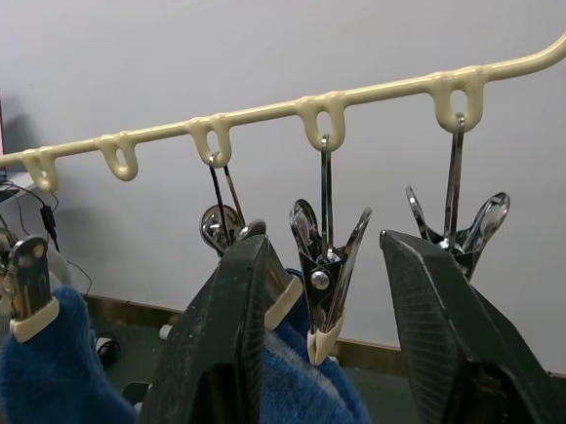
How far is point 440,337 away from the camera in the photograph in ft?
0.217

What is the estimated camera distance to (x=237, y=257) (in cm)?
8.4

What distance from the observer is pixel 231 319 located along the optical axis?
0.067 m

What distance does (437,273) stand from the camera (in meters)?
0.075

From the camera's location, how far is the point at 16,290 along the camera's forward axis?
190 millimetres

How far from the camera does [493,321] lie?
0.067 m

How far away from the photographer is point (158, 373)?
0.064 m

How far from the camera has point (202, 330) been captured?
66 millimetres

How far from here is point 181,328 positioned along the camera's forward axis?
0.227 feet
